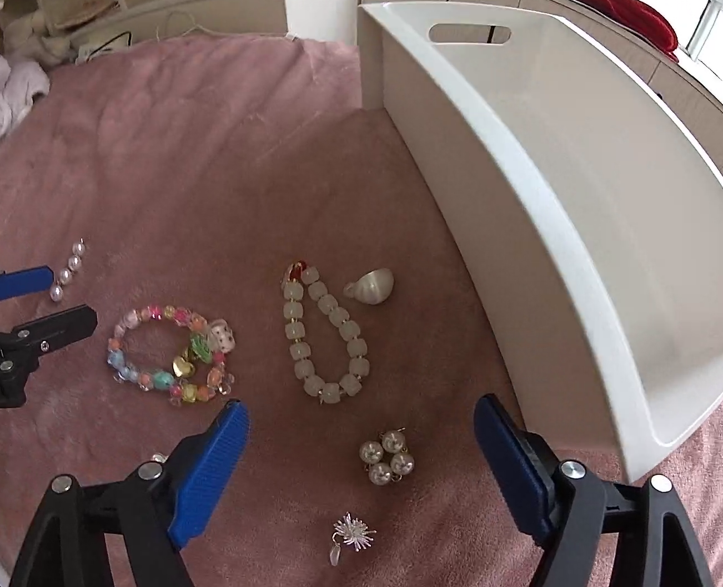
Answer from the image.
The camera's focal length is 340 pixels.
Less than 8.6 centimetres from the camera: is that where pixel x=334, y=510 is?
no
Please tell me the depth of the pearl cluster earring at x=388, y=458 as seen from the camera.
15.4 centimetres
Could you work out the distance between the silver spiky pendant at x=355, y=534 and the white bin at x=480, y=205?
16.8 centimetres
At what distance from the camera does the white bin at x=480, y=205 appear?
14.9 centimetres
whether pixel x=215, y=334 is farther from the viewer than the silver spiky pendant at x=355, y=534
yes
Seen from the camera, which is farther off, pixel x=410, y=532 or pixel x=381, y=328?
pixel x=381, y=328
